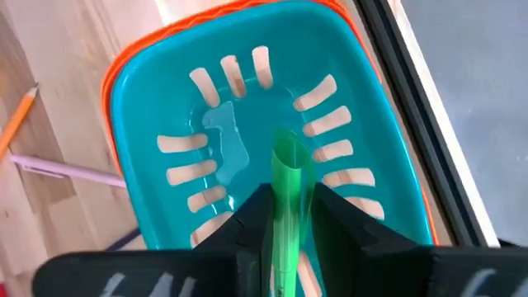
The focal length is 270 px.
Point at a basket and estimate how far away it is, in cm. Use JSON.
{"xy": [379, 124], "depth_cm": 17.4}
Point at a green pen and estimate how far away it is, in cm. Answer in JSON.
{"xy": [290, 194], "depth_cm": 10.2}
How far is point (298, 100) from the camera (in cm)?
25.7
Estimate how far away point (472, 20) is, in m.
0.637
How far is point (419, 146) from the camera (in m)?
0.252
